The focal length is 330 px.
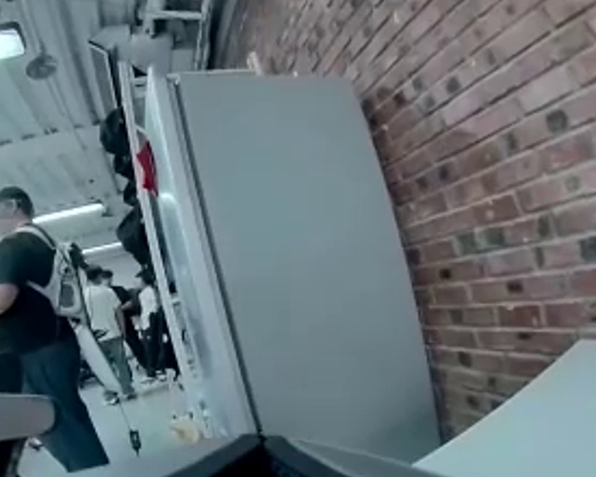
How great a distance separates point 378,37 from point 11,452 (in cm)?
109.6

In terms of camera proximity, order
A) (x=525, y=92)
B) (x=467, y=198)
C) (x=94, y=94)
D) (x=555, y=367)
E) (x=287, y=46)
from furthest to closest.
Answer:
(x=94, y=94) > (x=287, y=46) > (x=467, y=198) > (x=525, y=92) > (x=555, y=367)

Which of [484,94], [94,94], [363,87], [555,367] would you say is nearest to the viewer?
[555,367]

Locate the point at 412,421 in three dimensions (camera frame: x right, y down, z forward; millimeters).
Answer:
(315, 476, 772)

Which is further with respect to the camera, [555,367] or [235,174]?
[235,174]

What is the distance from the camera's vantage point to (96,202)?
12.794ft

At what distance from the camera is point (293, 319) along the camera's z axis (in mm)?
688

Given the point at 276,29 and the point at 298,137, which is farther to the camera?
the point at 276,29

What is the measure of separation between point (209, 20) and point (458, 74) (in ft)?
5.336

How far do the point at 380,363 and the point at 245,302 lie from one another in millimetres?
372

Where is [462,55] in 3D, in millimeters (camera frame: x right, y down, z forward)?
(365, -408, 662)

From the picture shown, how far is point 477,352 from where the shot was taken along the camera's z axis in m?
0.755

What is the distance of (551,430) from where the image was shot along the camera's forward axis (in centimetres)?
31.0

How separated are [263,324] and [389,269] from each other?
36.0 centimetres

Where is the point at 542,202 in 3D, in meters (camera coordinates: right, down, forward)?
(0.477, -0.080, 0.576)

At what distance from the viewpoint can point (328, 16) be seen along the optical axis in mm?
1030

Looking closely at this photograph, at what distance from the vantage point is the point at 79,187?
148.59 inches

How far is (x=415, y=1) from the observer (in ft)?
2.380

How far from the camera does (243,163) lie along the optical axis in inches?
28.17

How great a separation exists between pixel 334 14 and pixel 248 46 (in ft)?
2.627

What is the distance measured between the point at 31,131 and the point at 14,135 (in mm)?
187

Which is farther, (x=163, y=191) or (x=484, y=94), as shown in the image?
(x=163, y=191)

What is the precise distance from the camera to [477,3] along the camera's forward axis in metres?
0.592
